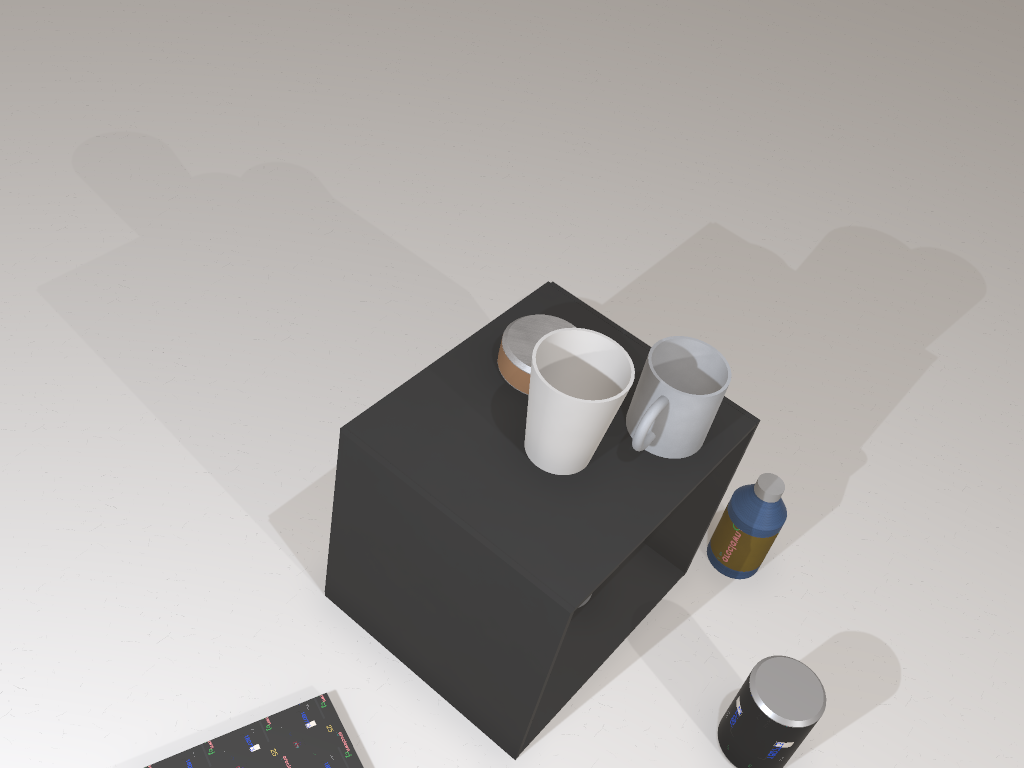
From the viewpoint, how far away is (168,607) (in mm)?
1148

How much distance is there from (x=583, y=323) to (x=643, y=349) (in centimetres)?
6.6

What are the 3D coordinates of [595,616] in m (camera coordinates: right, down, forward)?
(0.088, 0.246, 1.219)

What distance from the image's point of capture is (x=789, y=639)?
1248mm

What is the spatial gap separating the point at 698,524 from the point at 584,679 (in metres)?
0.204

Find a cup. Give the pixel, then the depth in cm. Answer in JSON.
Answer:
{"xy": [567, 419], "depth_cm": 94.8}

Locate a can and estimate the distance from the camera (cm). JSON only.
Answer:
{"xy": [771, 713], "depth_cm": 105.6}

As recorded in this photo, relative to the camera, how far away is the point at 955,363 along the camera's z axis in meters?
1.619

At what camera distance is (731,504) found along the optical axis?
1245 mm

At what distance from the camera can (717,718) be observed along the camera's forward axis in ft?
3.828

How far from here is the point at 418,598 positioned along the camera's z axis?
106.3 centimetres

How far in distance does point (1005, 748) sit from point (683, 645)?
0.348m

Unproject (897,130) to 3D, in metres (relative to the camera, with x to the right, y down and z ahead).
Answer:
(0.681, -0.448, 2.037)

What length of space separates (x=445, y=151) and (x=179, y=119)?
0.396 m

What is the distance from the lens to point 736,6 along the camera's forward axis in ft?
7.420

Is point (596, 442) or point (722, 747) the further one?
point (722, 747)

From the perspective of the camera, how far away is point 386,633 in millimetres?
1140

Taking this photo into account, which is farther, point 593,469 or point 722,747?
point 722,747

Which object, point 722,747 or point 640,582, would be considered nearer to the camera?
point 722,747
